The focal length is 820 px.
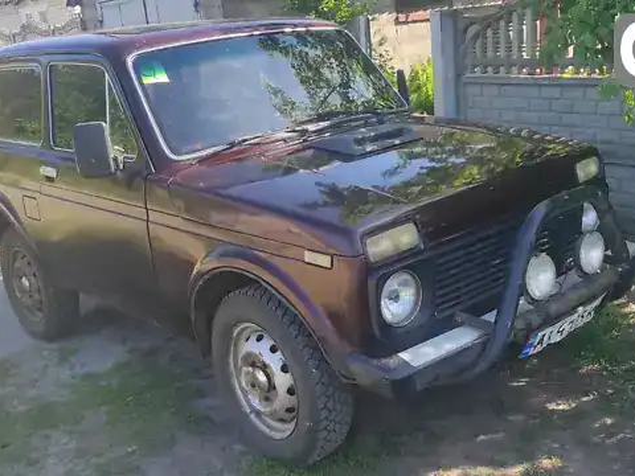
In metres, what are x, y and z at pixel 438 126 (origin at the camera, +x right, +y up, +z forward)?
(0.65, 0.60, 4.35)

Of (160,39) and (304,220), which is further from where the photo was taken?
(160,39)

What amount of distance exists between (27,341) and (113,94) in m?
2.35

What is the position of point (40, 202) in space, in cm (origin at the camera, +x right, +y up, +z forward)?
(-166, 21, 493)

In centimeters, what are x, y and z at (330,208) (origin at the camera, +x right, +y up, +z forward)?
(5, 12, 321)

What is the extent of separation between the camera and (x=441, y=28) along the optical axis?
7.27 meters

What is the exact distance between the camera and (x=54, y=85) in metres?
4.73

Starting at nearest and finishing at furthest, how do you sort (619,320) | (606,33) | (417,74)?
(606,33) → (619,320) → (417,74)

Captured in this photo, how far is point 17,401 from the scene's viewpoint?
4.79 meters

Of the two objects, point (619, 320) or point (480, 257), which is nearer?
point (480, 257)

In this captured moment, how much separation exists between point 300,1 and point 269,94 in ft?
25.6

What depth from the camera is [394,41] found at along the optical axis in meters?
12.3

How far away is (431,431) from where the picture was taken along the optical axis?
154 inches

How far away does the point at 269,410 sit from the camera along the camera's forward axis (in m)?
3.74

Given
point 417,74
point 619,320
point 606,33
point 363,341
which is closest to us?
point 363,341

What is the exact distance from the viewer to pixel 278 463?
12.2ft

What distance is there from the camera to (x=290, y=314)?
3.41 m

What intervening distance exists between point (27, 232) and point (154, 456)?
6.33 feet

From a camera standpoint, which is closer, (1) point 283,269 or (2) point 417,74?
(1) point 283,269

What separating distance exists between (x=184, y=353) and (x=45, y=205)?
1.23m

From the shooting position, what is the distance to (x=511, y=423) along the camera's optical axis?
391 centimetres

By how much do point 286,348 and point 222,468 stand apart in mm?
784

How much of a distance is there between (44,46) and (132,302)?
1.65 m
